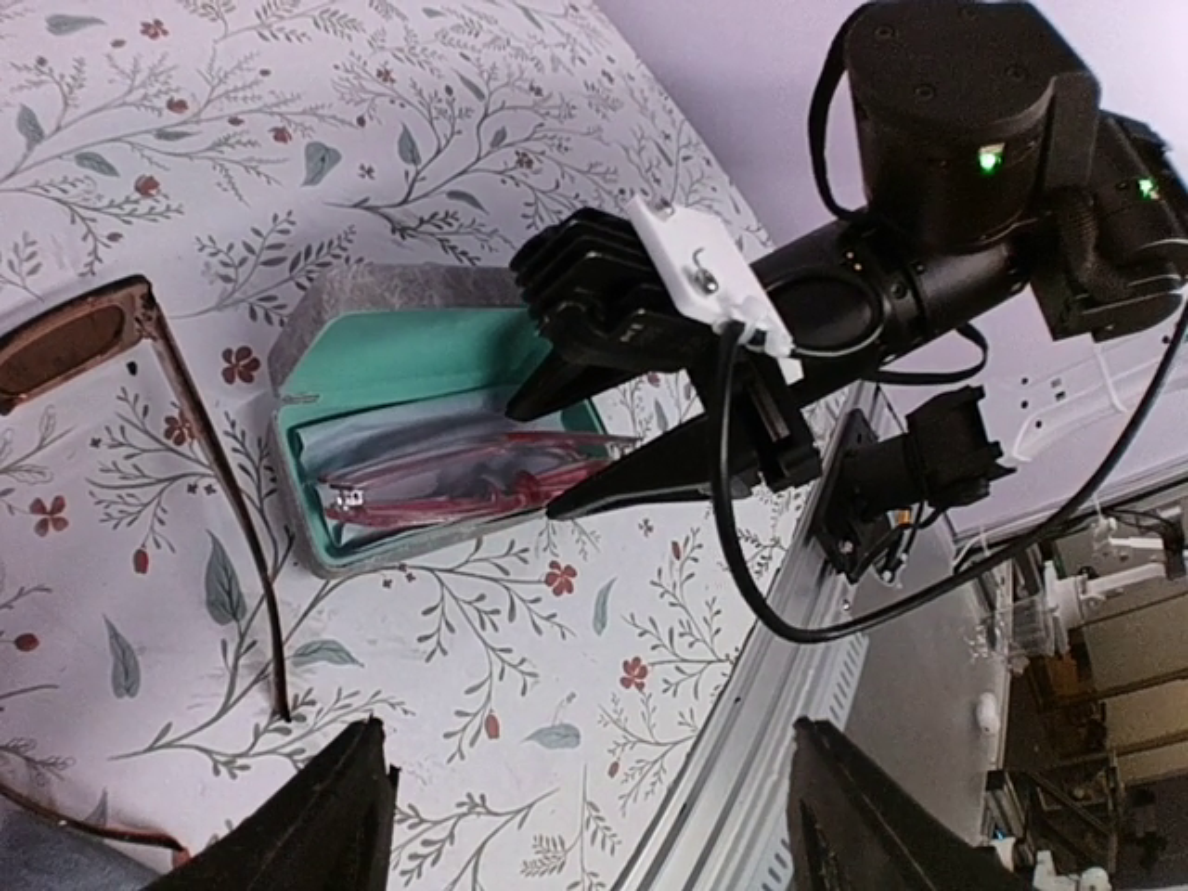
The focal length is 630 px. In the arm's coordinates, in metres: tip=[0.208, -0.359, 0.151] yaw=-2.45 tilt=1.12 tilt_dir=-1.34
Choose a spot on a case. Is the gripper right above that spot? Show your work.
Case: at (377, 335)
Spot straight below the gripper: (311, 734)
Offset right in the picture ≈ -0.015 m (as if seen from straight overhead; perspective puts the point's pixel right of the landing spot)
Offset up in the picture ≈ 0.129 m
Picture right, in the arm's axes = (cos(yaw), sin(yaw)) = (cos(-2.45), sin(-2.45)) = (-0.770, -0.638)
Picture up, in the arm's axes = (-sin(yaw), cos(yaw)) = (0.638, -0.770)
Move = offset right × picture right + offset up × picture up = -0.015 × (-0.770, -0.638) + 0.129 × (0.638, -0.770) = (0.094, -0.090) m
New position = tip + move = (0.208, -0.359) + (0.094, -0.090) = (0.302, -0.449) m
Distance to move = √(0.094² + (-0.090)²) = 0.130 m
Lined up (within 0.02 m)? 0.130 ≥ 0.02, so no
